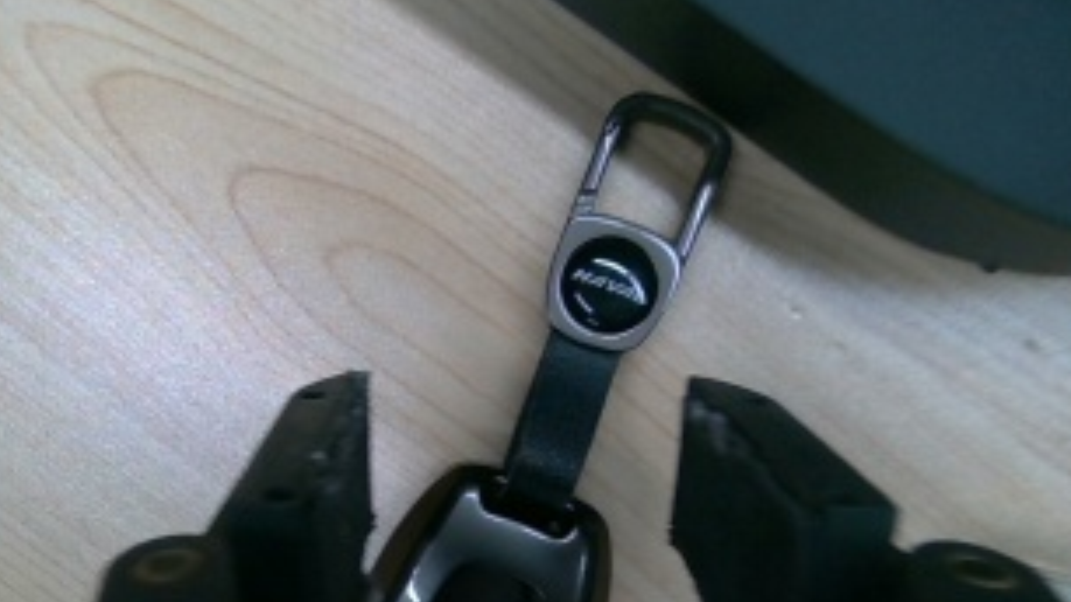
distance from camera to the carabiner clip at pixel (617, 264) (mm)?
Approximately 124 mm.
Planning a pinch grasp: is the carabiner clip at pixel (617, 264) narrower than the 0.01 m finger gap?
no
